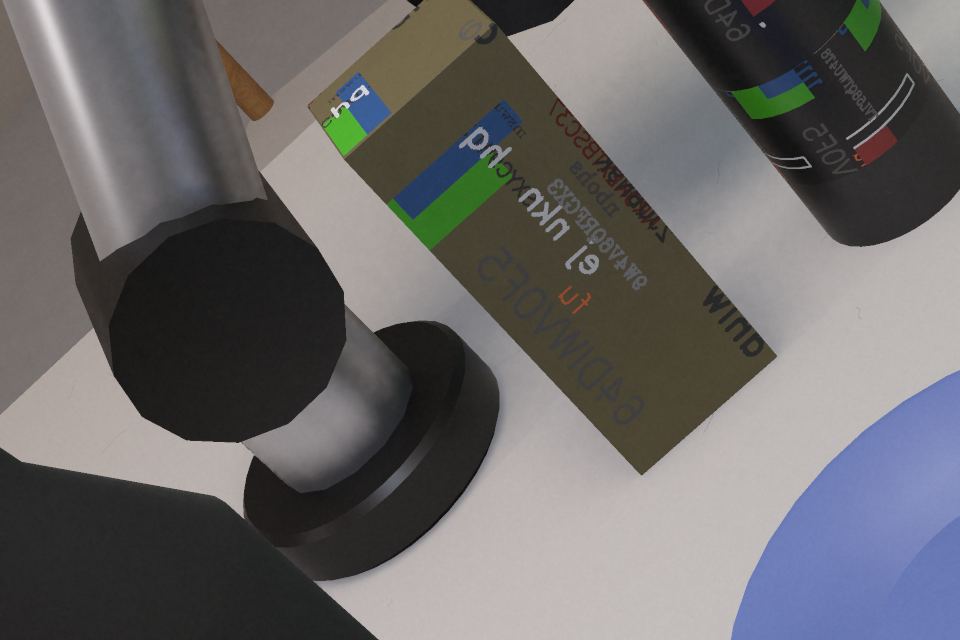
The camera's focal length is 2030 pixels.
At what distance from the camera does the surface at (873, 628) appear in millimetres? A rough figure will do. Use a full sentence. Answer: Along the camera's viewing axis, the surface at (873, 628) is 712 mm out.
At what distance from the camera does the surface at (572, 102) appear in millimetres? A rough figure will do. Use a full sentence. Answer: Along the camera's viewing axis, the surface at (572, 102) is 1135 mm out.
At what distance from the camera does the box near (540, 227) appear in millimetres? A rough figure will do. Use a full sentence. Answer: Along the camera's viewing axis, the box near (540, 227) is 802 mm out.
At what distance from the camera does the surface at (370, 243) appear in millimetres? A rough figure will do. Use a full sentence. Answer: Along the camera's viewing axis, the surface at (370, 243) is 1177 mm out.
